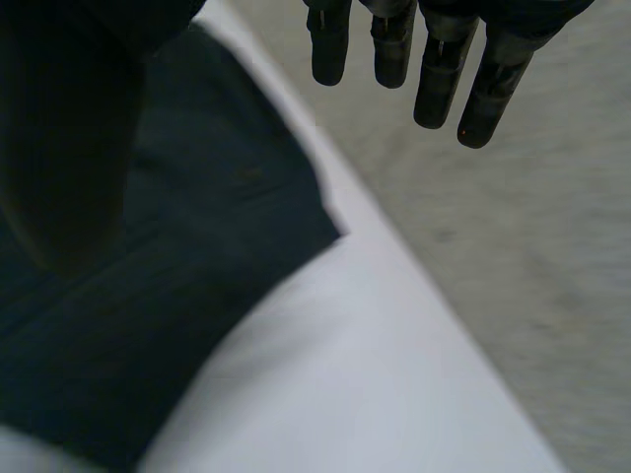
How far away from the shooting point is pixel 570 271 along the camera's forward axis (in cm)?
56.5

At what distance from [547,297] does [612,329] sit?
0.088 m

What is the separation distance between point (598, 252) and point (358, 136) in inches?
16.87

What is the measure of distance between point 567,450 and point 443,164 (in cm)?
48.4

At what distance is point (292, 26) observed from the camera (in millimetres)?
802

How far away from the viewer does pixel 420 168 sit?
67.7cm

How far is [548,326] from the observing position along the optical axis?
23.11 inches

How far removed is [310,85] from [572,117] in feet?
1.528

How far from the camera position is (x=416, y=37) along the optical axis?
660 mm

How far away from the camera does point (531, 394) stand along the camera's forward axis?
607 mm

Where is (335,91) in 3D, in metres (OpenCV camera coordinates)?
(0.046, -0.278, 0.757)

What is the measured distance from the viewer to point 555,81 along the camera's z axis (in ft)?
1.823

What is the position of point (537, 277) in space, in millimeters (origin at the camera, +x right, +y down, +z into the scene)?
(345, 67, 590)

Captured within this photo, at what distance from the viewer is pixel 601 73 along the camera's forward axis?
526 millimetres

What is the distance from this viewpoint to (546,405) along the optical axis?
0.597 meters

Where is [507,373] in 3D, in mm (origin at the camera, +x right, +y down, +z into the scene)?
(316, 228, 625)

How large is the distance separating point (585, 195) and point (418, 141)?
0.263m

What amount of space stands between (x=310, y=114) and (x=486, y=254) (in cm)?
43.1
